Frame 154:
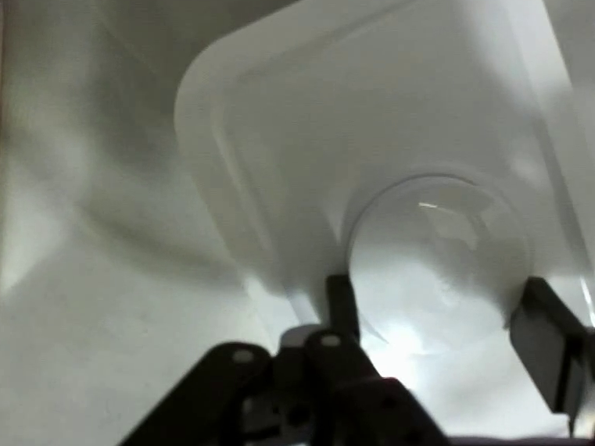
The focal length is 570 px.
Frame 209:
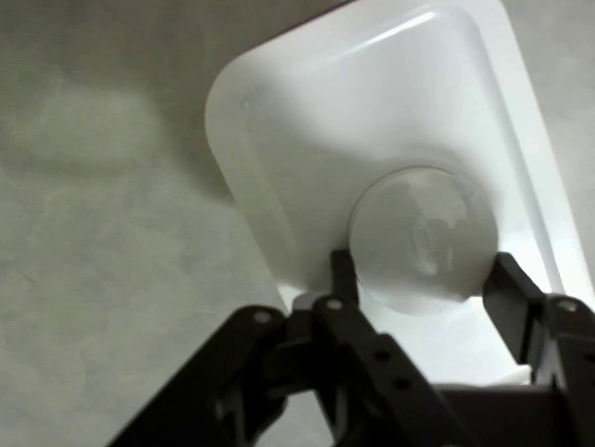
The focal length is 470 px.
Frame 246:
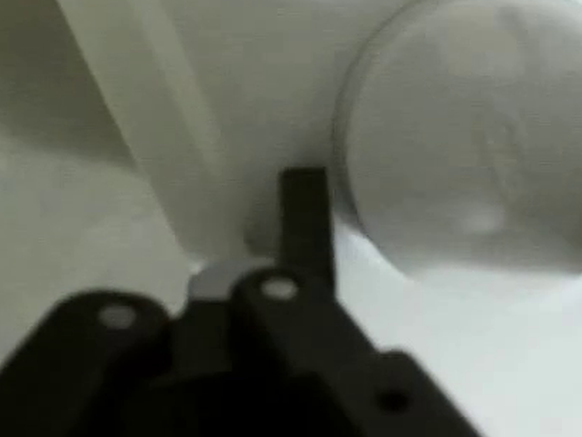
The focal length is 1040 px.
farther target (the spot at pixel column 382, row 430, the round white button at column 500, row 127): round white button at column 500, row 127
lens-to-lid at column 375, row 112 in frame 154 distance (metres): 0.158
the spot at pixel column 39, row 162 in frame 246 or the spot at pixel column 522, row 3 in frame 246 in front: spot at pixel column 522, row 3 in frame 246
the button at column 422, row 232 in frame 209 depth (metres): 0.157
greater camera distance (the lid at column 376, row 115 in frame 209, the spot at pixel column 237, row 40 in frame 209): spot at pixel column 237, row 40 in frame 209
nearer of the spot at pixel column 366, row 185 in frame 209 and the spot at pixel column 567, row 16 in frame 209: spot at pixel column 366, row 185 in frame 209
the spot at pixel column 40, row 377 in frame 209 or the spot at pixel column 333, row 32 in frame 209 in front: spot at pixel column 333, row 32 in frame 209
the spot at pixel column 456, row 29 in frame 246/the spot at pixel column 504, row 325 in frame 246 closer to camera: spot at pixel column 456, row 29 in frame 246
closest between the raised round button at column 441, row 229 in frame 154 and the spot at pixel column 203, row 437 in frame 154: spot at pixel column 203, row 437 in frame 154
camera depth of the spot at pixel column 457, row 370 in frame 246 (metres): 0.186
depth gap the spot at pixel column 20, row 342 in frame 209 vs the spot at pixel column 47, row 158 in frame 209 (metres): 0.056
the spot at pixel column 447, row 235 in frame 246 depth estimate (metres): 0.164
